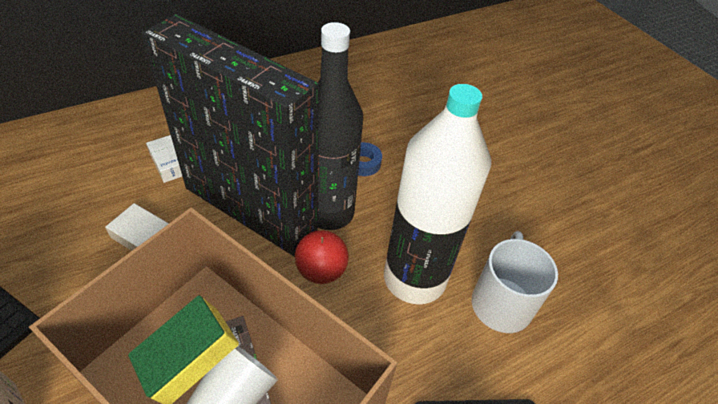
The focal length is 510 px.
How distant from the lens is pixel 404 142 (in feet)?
2.89

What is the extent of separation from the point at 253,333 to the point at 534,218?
0.45 m

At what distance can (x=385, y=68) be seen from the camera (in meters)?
1.02

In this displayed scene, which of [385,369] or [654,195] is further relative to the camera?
[654,195]

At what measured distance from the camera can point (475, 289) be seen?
0.67 m

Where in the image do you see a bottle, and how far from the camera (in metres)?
(437, 199), 0.520 metres

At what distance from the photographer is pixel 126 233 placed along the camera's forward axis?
691mm

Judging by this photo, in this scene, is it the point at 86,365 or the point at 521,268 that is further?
the point at 521,268

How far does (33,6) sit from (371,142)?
0.55 m

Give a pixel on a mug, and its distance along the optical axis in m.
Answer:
(518,275), 0.692 m

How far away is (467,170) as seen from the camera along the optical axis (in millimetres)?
499

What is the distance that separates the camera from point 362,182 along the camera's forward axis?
2.674 feet

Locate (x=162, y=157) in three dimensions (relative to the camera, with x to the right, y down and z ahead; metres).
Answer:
(-0.301, -0.068, 0.785)

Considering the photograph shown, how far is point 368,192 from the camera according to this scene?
0.80 m

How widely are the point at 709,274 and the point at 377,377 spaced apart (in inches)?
20.98

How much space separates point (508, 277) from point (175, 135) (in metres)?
0.49

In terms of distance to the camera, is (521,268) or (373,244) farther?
(373,244)

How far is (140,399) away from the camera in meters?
0.57

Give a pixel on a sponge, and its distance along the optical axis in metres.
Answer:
(182, 351), 0.491 metres

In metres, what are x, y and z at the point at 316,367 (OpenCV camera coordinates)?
(-0.051, 0.197, 0.612)
